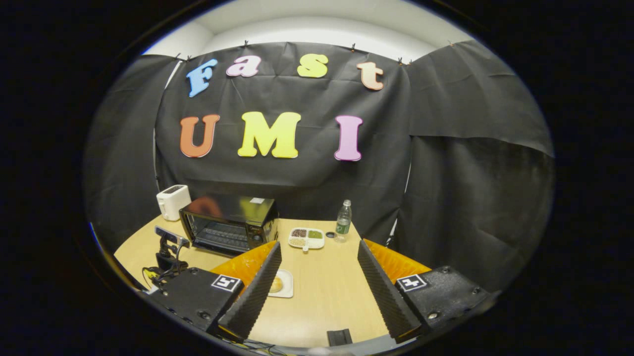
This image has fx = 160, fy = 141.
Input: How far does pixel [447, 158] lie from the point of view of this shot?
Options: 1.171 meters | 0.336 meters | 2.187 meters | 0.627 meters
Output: 0.627 meters
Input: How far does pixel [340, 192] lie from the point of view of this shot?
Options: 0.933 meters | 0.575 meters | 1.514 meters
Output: 0.933 meters
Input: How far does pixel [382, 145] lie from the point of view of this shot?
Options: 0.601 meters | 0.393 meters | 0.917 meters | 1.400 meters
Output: 0.917 meters
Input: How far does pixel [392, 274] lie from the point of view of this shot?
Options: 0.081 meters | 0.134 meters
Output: 0.081 meters
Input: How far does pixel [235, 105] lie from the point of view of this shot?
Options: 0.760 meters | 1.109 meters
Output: 0.760 meters
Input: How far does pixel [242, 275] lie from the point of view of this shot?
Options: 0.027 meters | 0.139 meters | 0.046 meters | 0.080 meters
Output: 0.080 meters
